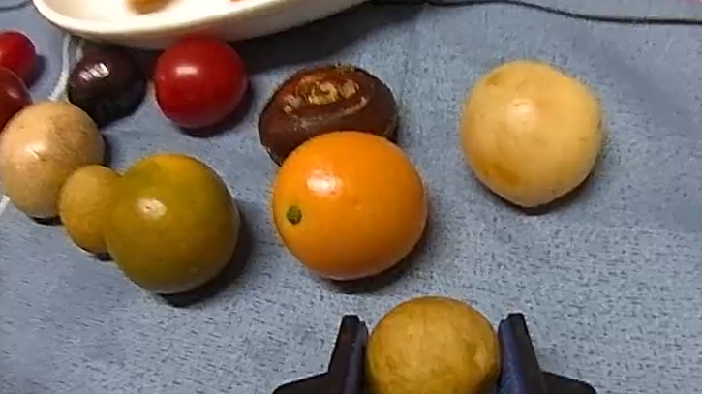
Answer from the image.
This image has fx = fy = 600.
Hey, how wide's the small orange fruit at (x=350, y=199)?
1.4 inches.

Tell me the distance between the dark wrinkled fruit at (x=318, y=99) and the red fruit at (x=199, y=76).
1.8 inches.

